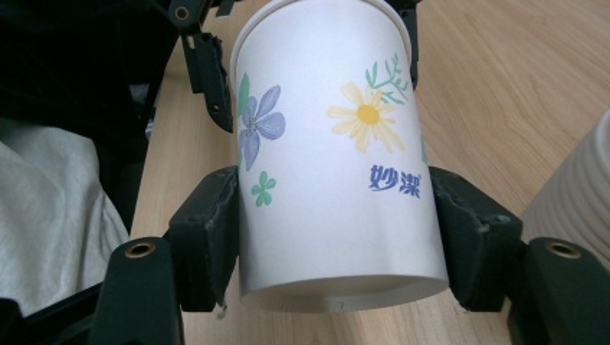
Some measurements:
can see the cup: Yes.
distance from camera to the point at 68,293 (cm): 21
